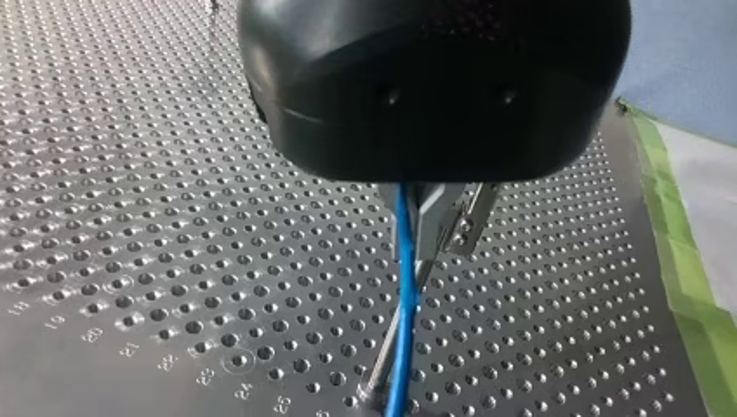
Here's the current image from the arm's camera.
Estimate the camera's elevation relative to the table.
roughly 8.9 in

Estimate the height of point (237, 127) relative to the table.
roughly 0.0 in

